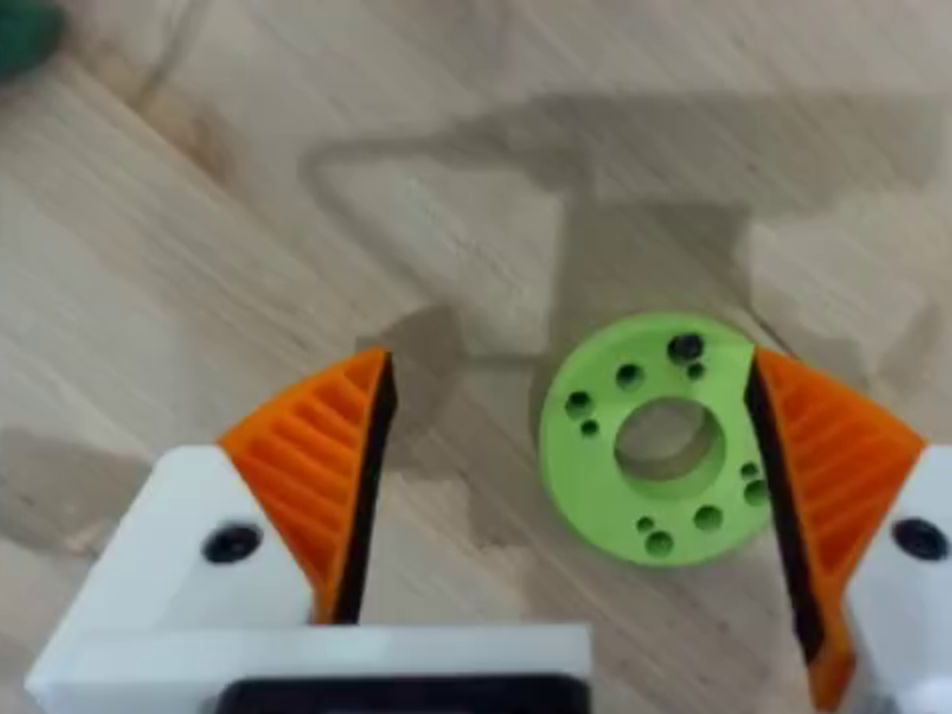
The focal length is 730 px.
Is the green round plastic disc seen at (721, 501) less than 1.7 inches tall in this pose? Yes.
